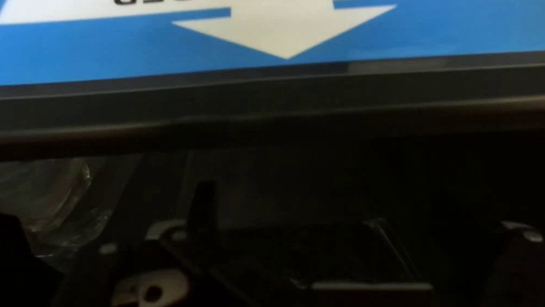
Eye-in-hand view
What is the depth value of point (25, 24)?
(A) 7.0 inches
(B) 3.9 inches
A
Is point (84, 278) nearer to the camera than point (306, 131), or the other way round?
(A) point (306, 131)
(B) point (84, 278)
B
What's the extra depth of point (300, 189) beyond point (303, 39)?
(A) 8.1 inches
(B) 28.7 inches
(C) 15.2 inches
C
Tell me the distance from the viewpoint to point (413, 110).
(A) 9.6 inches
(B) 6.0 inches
B
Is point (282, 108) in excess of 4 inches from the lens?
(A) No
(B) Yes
B
